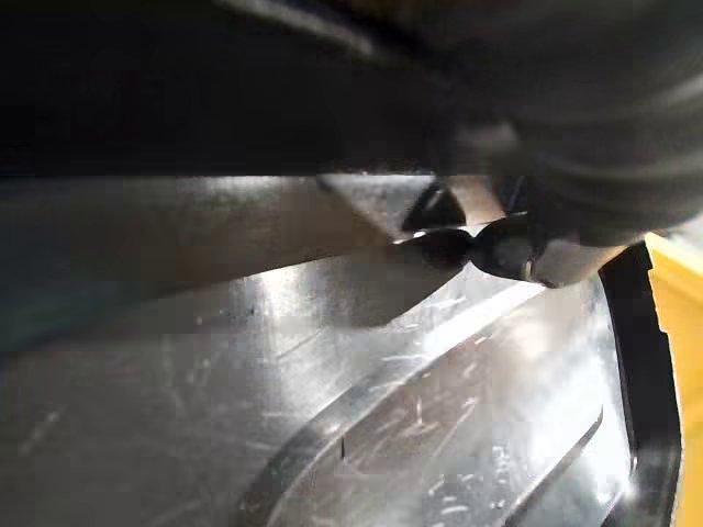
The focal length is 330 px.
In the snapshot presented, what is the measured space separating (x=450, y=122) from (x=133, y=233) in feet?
0.23

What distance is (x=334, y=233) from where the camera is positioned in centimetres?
8.2

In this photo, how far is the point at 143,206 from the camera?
60 millimetres

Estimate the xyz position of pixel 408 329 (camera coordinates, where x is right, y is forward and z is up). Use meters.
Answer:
(0.013, 0.094, -0.016)

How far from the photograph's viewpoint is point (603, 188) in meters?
0.06

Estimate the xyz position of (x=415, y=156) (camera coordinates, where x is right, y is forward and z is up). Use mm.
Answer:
(14, 85, 30)

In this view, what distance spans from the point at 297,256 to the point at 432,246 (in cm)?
4.3

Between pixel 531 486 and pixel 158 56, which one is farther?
pixel 531 486

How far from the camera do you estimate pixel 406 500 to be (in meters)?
0.09

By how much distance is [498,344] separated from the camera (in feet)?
0.38

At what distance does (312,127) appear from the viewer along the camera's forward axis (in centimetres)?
7.0

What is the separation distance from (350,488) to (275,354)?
0.134ft

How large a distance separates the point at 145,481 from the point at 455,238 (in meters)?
0.10

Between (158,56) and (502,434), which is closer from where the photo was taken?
(158,56)

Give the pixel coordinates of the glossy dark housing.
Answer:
[331, 385]

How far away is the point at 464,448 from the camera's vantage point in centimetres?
10.4

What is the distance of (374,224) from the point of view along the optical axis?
0.09 m

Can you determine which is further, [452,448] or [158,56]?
[452,448]
